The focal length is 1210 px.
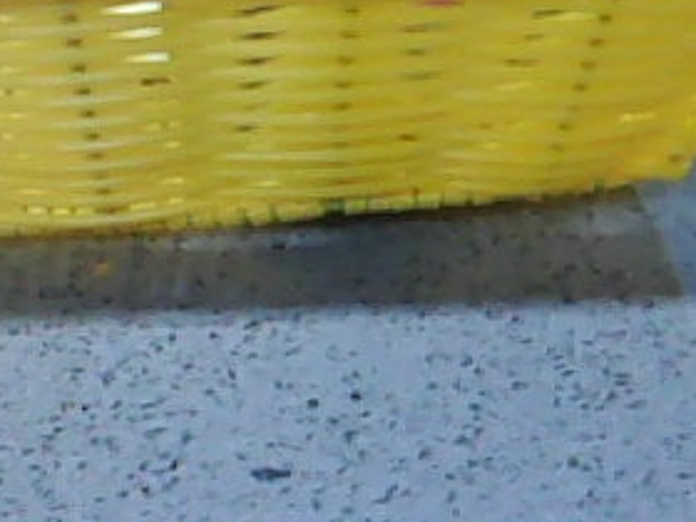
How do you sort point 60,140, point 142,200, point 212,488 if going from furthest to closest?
point 142,200
point 60,140
point 212,488

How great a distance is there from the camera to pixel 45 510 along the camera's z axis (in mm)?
199

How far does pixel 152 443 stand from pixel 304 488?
2.9cm

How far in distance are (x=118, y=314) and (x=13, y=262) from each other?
0.099ft

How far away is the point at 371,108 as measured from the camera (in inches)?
8.80

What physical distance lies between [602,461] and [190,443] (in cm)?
7.1

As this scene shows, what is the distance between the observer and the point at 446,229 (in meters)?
0.26

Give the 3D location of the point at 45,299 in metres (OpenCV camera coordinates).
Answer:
(-0.061, 0.008, 0.246)

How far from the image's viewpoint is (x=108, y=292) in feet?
0.81

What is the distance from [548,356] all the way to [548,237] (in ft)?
0.13

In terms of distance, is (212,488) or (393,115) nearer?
(212,488)

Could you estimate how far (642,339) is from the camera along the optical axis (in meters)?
0.23

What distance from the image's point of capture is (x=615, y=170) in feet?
0.84

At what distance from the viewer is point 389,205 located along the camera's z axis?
0.843ft

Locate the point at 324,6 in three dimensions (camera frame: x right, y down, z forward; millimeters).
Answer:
(-4, -40, 197)

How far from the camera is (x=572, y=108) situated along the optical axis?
230 millimetres

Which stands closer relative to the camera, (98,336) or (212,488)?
(212,488)

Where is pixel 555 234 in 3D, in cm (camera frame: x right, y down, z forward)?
(4.4, -0.6, 26.1)

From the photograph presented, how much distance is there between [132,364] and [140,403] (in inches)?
0.46

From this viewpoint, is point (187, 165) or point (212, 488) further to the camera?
point (187, 165)

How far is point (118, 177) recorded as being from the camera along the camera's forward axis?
237 mm

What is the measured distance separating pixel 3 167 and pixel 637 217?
0.435ft

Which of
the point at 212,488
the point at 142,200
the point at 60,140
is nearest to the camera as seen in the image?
the point at 212,488
